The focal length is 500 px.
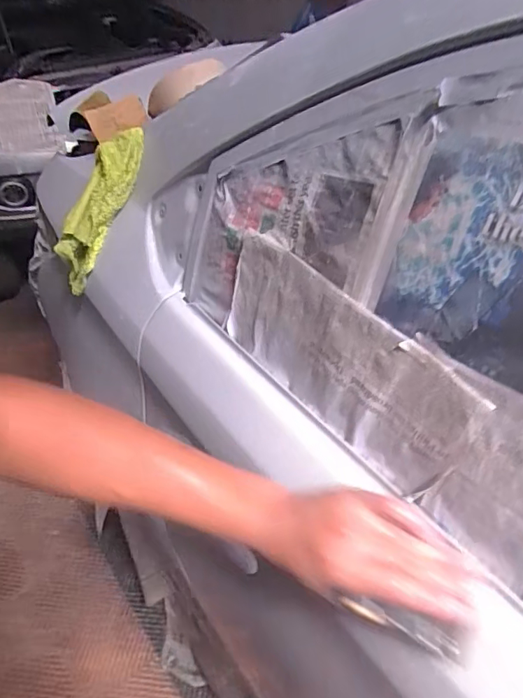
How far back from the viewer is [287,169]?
1.650ft

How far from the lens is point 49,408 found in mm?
366

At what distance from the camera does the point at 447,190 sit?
1.221ft

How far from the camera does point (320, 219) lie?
1.540 feet

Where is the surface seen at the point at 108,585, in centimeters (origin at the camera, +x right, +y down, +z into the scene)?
(-43.1, 66.2, 139.1)

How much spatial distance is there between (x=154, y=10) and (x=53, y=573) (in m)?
2.288

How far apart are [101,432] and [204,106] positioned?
47.7 centimetres

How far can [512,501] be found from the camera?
1.150 feet

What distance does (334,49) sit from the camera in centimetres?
49.1

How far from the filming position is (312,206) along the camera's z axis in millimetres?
477

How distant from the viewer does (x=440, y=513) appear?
0.406m

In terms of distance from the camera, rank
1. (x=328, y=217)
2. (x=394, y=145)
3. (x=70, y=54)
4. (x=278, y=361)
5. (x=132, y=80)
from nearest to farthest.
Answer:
(x=394, y=145)
(x=328, y=217)
(x=278, y=361)
(x=132, y=80)
(x=70, y=54)

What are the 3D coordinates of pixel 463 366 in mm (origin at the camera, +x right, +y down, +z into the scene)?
(149, 13, 367)

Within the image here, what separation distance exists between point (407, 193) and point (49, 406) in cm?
32.2

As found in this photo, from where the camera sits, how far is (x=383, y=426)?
0.434 m

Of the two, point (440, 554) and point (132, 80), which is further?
point (132, 80)

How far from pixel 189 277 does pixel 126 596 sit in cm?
107.8

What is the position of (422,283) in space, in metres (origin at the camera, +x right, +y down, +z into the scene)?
(0.127, -0.052, 0.391)

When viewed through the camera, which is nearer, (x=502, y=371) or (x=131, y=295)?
(x=502, y=371)

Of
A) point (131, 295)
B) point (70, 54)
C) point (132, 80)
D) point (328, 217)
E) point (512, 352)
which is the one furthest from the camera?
point (70, 54)

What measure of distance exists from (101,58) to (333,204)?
1.831 metres

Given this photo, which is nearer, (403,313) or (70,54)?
(403,313)

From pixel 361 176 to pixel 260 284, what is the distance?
0.535ft
